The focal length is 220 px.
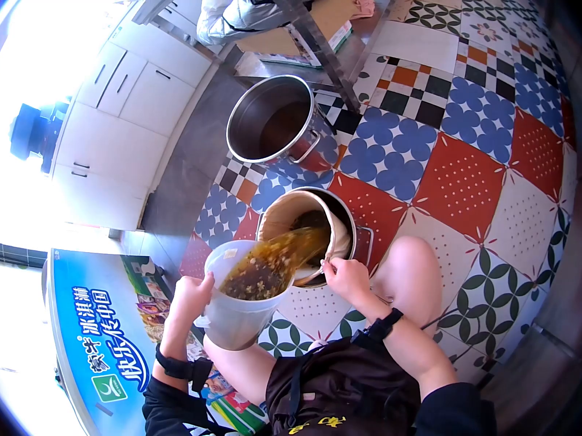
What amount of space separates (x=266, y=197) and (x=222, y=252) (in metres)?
0.506

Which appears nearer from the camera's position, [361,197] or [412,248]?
[412,248]

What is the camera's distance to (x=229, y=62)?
1303 millimetres

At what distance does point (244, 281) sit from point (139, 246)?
5.407ft

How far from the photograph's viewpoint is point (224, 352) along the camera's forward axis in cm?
61.7

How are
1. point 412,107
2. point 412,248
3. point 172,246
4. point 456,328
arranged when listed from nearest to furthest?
point 412,248, point 456,328, point 412,107, point 172,246

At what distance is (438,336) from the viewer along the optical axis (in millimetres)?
545

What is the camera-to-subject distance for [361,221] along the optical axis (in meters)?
0.741

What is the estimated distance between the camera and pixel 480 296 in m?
0.503

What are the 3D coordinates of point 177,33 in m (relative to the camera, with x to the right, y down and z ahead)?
(-0.509, -0.828, 0.646)

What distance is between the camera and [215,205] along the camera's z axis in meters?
1.128

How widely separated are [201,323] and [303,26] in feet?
2.435

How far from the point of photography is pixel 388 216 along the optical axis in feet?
2.304

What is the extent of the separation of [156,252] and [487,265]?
1939mm

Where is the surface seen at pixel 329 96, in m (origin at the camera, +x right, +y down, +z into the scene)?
(0.173, -0.533, 0.871)

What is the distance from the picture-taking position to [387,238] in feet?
2.270

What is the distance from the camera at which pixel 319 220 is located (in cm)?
69.9

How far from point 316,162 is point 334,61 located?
15.60 inches

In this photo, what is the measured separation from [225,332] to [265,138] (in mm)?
675

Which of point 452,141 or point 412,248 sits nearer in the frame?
point 412,248

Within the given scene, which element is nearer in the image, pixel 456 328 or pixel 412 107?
pixel 456 328

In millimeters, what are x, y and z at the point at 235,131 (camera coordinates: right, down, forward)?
(-193, -299, 716)

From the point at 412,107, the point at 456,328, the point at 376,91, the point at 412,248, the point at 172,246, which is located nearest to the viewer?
the point at 412,248
